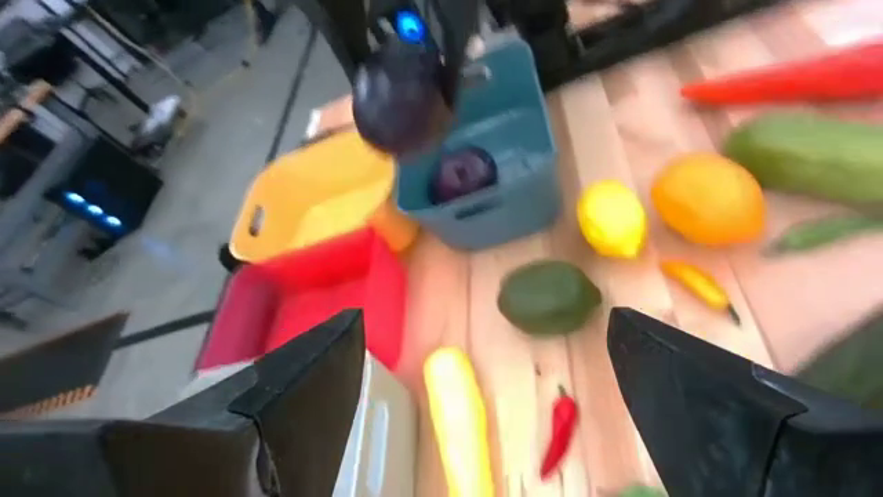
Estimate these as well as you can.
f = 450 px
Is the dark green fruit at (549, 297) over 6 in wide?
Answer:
no
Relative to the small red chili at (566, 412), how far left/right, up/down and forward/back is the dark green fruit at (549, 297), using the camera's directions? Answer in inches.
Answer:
left by 0.2 in; up by 2.9 in; forward by 0.9 in
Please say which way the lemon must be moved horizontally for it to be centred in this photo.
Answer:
left
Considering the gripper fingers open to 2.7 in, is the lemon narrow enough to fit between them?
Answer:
yes
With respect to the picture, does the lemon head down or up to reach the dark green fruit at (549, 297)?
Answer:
down
